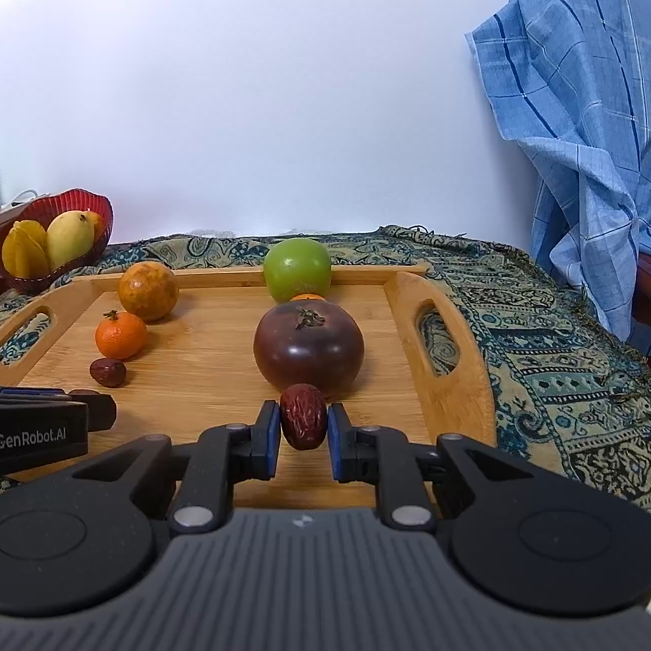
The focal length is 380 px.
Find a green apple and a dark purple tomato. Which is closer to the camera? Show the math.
Green apple: pixel (297, 268), depth ≈ 29.2 cm
Dark purple tomato: pixel (309, 349), depth ≈ 20.1 cm
Depths: 20.1 < 29.2
Closer to the camera: dark purple tomato
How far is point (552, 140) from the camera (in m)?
0.41
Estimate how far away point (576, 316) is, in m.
0.33
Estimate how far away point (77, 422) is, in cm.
11.2
